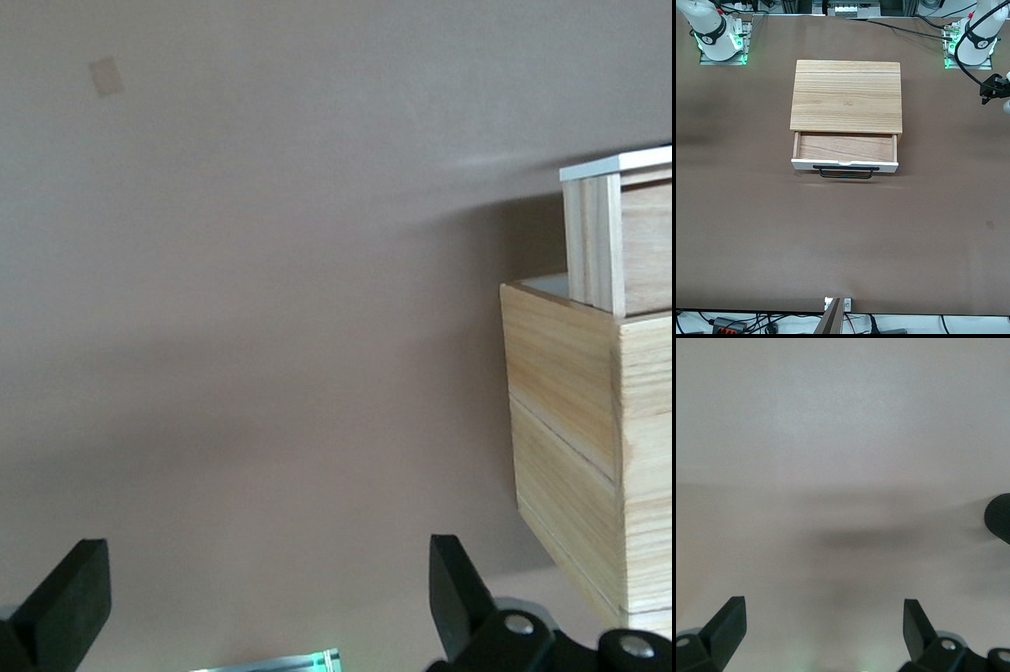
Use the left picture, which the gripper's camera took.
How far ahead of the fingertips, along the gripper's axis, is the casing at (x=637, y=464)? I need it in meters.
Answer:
roughly 0.180 meters
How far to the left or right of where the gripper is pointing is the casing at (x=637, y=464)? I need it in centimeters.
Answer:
right: 22.3 centimeters
